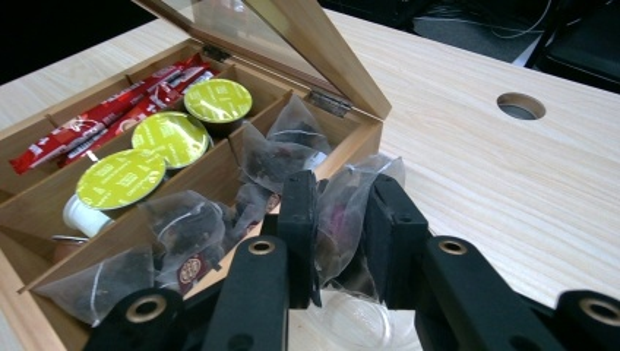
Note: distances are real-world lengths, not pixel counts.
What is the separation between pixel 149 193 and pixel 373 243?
16.1cm

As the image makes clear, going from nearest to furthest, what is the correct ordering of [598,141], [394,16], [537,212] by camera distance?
[537,212]
[598,141]
[394,16]

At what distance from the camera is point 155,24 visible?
20.50 inches

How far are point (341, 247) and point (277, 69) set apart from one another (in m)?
0.21

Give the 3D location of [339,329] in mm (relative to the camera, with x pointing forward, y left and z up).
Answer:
(212, -20, -104)

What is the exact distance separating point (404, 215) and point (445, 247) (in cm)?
1.1

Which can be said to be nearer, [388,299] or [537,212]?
[388,299]

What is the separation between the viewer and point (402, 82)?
393mm

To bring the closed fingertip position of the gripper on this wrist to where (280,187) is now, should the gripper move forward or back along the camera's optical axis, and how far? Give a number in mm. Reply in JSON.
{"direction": "forward", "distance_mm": 94}

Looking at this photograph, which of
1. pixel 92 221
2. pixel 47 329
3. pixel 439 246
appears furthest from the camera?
pixel 92 221

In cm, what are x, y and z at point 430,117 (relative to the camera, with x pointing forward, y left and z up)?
(34.8, -13.3, 6.3)

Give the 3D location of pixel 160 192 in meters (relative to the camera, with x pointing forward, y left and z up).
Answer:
(0.198, 0.093, -0.011)

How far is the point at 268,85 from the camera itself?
0.27 m

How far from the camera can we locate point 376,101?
212 mm

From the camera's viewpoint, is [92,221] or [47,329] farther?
[92,221]

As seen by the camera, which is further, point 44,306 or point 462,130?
point 462,130

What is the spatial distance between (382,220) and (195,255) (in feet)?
0.48

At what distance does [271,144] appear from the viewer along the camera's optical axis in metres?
0.22

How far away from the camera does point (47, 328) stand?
147mm

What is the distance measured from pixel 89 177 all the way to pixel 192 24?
176 mm

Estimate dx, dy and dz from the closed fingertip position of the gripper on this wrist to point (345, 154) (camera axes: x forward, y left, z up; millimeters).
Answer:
(99, -15, 20)

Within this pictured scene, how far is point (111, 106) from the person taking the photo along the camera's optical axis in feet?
0.82

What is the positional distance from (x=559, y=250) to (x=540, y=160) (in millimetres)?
99

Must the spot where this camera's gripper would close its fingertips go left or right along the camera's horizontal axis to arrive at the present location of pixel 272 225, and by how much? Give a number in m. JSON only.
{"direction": "left", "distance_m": 0.019}

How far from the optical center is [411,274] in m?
0.07

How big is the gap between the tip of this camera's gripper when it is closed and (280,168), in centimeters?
10.7

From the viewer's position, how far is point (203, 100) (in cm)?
25.5
